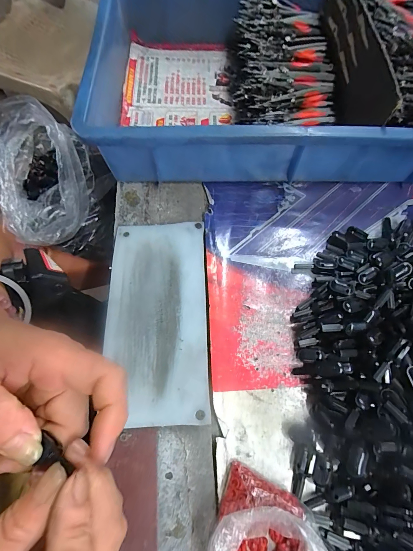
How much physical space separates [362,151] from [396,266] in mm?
123

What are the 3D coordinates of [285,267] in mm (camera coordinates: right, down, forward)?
(86, -6, 296)

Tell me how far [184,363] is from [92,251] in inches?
13.01

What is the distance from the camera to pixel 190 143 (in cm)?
27.6

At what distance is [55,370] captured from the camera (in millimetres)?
156

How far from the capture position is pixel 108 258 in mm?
506

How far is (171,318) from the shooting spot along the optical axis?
268 millimetres

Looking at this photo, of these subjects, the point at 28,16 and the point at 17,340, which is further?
the point at 28,16

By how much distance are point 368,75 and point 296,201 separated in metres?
0.15

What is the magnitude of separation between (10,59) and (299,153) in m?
1.01

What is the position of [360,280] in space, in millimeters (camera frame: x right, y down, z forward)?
(152, 6, 266)

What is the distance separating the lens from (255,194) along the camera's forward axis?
1.109 feet

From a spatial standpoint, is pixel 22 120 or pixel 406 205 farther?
pixel 22 120

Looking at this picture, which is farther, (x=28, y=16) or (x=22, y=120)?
(x=28, y=16)

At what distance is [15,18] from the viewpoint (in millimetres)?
951

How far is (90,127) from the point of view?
27.1 centimetres

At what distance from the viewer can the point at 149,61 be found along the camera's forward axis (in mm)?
435

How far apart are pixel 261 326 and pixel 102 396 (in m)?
0.16

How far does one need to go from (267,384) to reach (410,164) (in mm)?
283

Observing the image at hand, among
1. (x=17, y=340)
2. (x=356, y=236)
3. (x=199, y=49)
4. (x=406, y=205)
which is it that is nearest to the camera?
(x=17, y=340)

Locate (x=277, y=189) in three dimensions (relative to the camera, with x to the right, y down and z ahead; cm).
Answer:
(8.9, -10.2, 34.4)

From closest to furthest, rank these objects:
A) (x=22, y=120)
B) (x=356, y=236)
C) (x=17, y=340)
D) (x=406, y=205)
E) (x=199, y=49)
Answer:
1. (x=17, y=340)
2. (x=356, y=236)
3. (x=406, y=205)
4. (x=199, y=49)
5. (x=22, y=120)

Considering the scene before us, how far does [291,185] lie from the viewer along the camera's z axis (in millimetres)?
340
